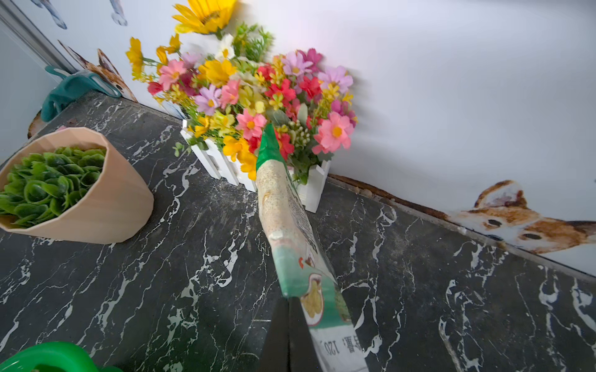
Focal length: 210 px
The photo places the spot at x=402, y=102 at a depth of 24 cm.
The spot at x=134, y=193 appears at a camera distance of 30 cm.
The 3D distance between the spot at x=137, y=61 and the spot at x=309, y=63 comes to 20 cm.
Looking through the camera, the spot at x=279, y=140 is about 20 cm away.
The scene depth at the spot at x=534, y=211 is 27 cm.
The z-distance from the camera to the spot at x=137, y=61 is 24 cm.
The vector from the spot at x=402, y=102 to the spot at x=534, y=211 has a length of 22 cm.
